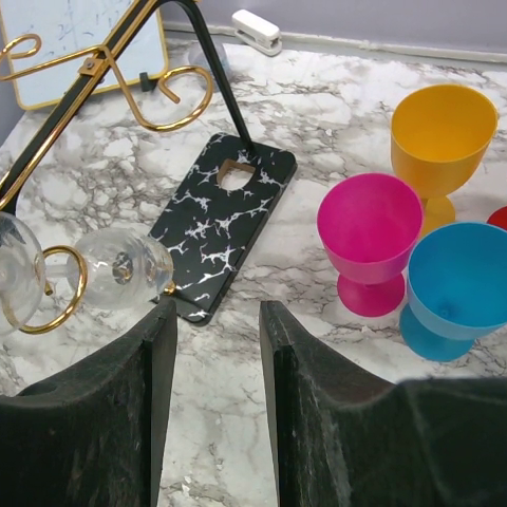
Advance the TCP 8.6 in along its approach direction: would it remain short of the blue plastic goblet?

Nope.

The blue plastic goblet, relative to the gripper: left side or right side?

right

